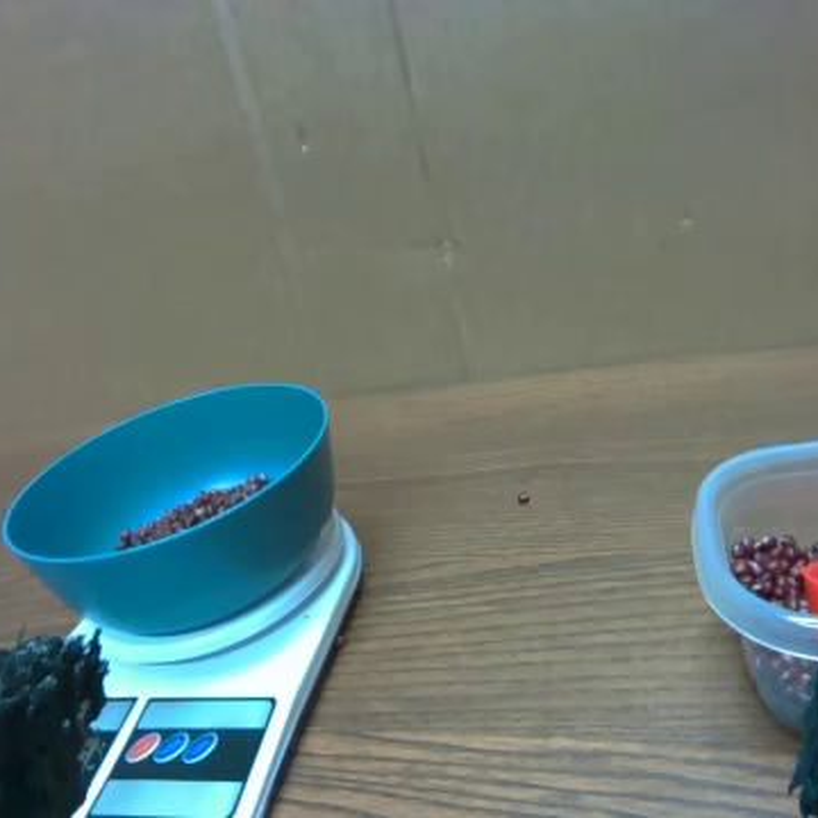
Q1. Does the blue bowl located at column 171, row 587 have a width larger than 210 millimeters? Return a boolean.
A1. false

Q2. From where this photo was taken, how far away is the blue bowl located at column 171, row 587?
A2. It's about 32.3 centimeters away.

